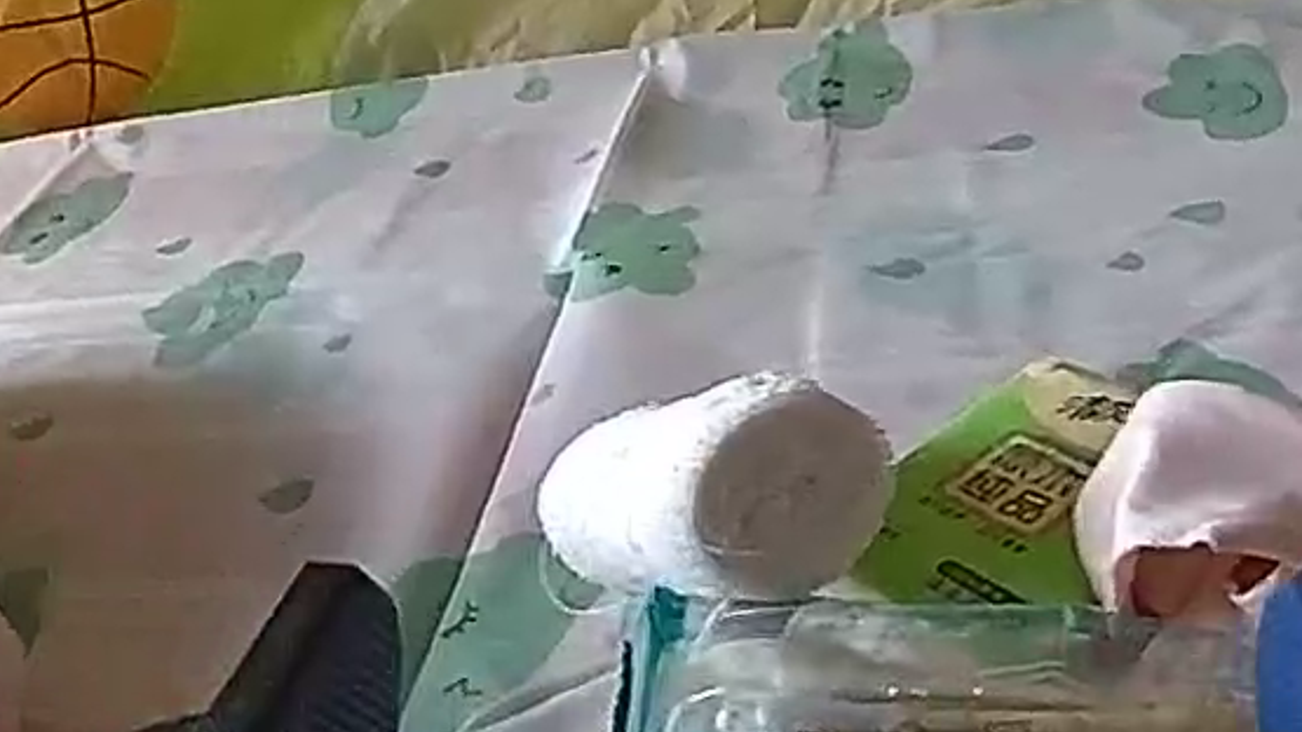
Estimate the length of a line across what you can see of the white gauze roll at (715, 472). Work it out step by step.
Actual size ≈ 3.0 cm
Endpoints: (715, 385), (715, 594)
Size in the image = 594 - 385 = 209 px
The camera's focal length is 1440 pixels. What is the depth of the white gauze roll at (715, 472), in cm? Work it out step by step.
Distance = focal length · actual size / size in the image = 1440 · 3.0 / 209 = 20.7 cm
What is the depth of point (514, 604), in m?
0.258
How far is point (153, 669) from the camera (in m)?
0.249
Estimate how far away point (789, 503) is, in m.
0.199
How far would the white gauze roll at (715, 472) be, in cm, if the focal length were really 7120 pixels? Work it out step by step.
Distance = focal length · actual size / size in the image = 7120 · 3.0 / 209 = 102.2 cm
